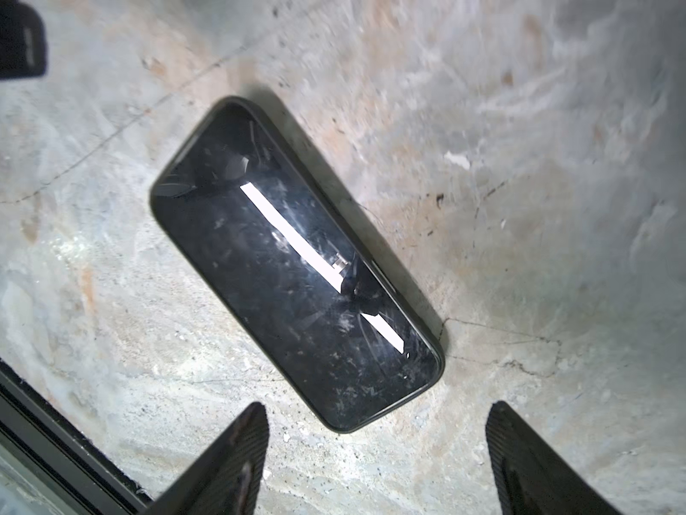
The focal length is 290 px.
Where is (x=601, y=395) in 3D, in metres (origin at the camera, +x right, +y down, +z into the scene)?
(0.120, 0.060, 0.123)

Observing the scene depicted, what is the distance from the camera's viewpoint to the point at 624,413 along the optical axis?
0.399 ft

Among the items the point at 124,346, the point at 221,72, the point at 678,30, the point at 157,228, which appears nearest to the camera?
the point at 678,30

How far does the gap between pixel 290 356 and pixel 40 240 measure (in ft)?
0.524

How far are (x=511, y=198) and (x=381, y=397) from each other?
10.6 cm

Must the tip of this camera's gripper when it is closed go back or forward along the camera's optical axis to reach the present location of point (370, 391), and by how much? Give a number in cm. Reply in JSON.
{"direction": "forward", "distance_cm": 5.1}

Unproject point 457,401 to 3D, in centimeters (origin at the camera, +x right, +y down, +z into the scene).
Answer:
(5.9, 6.9, 14.3)

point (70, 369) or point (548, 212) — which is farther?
point (70, 369)

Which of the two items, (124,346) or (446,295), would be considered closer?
(446,295)

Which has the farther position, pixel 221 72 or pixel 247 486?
pixel 221 72

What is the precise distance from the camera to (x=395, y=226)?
13.1 centimetres

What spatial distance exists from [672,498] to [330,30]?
256 millimetres

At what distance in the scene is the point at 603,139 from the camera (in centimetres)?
10.0

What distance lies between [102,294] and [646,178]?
0.895ft

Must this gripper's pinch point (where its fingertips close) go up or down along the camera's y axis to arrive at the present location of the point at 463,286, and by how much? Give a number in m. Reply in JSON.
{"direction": "up", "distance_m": 0.037}

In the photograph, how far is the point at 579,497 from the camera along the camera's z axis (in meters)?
0.058

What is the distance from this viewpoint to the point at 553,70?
10.0 cm

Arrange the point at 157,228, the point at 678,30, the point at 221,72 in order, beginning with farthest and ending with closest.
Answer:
the point at 157,228 > the point at 221,72 > the point at 678,30

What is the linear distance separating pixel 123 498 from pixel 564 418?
28.9cm

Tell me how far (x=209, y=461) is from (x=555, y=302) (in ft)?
0.447

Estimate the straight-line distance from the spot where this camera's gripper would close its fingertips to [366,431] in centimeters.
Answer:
7.9

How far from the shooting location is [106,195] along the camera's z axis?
0.167 m

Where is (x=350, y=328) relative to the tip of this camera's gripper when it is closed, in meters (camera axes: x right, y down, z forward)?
(-0.005, -0.017, 0.046)

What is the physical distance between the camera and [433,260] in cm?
13.0

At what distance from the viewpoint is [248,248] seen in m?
0.143

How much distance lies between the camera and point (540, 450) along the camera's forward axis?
7.0 centimetres

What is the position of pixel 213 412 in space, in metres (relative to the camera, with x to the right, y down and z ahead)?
(-0.077, 0.088, 0.186)
